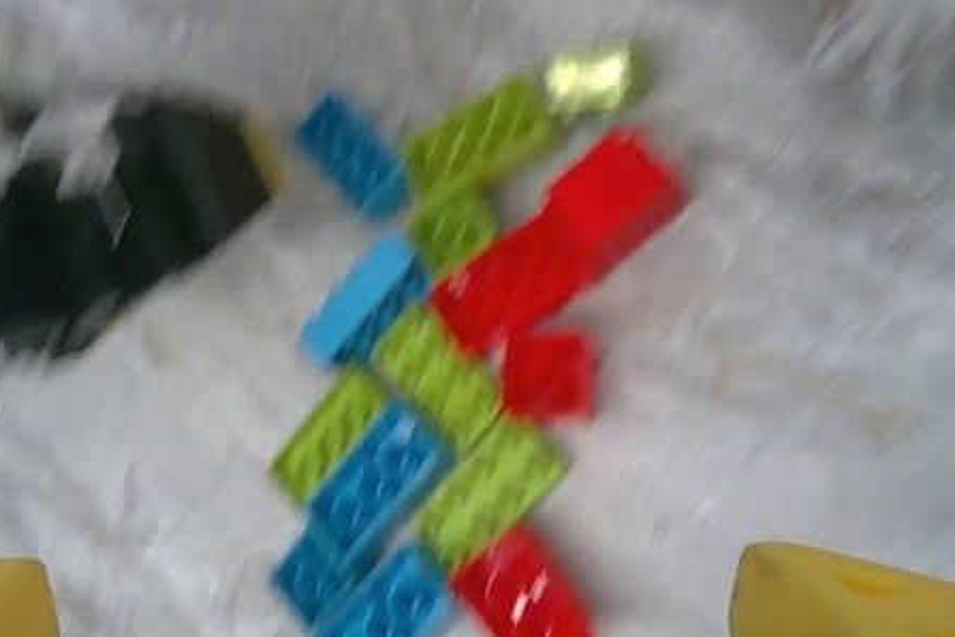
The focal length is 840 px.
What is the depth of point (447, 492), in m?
0.337
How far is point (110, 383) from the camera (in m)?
0.465
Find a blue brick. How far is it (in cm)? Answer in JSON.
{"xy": [402, 606], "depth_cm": 32.3}
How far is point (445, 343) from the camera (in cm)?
35.3
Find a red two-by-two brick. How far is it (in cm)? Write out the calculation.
Position in the image: (515, 588)
Edge pixels: (490, 632), (565, 575)
Apparent span = √((565 − 490)² + (632 − 575)²) = 94 px
Real span ≈ 3.4 cm
Distance = focal length × real span ÷ apparent span = 840 × 3.4 ÷ 94 = 30.4 cm
